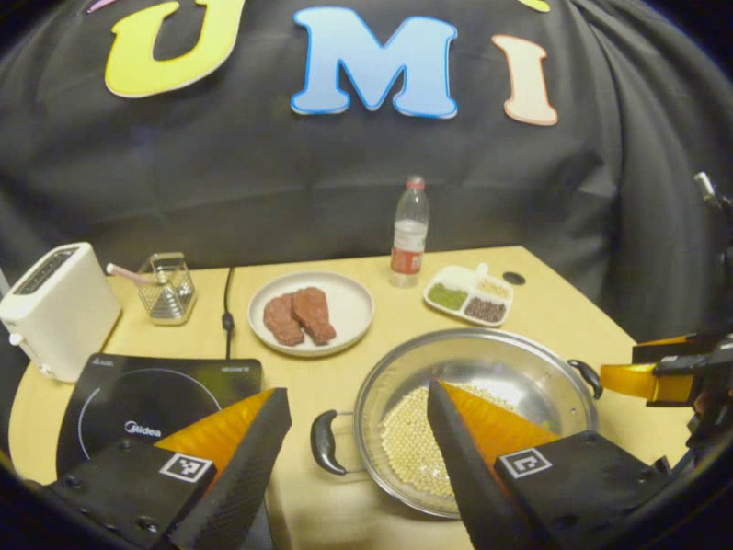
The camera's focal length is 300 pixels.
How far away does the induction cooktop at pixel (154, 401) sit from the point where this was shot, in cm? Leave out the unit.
24.7
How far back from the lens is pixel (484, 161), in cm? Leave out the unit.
54.0
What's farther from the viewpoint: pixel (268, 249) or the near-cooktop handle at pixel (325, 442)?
pixel (268, 249)
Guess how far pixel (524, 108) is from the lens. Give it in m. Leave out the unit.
0.483
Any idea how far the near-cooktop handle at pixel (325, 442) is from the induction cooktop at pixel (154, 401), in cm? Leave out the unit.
21.1
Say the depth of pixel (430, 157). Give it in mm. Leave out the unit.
527
